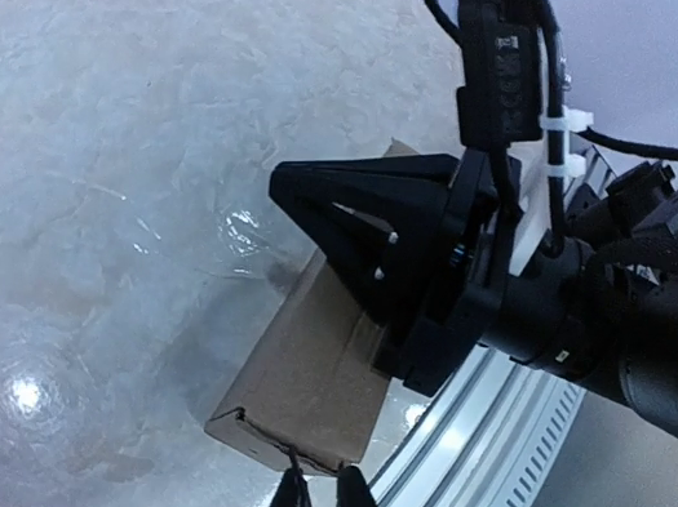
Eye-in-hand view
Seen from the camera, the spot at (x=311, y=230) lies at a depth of 20.1 centimeters.
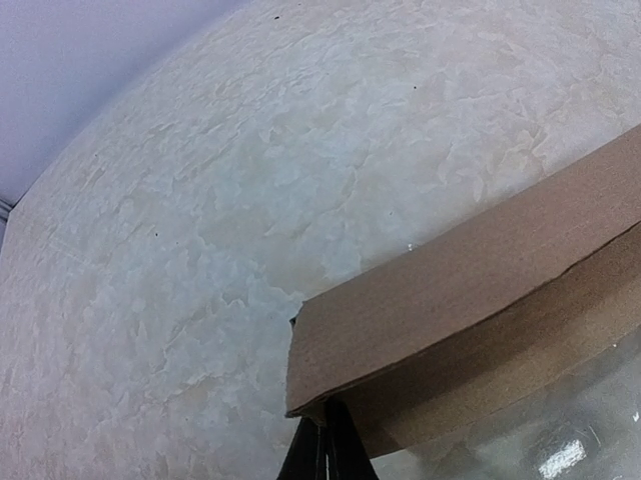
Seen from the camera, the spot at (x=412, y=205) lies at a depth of 22.0 centimeters.
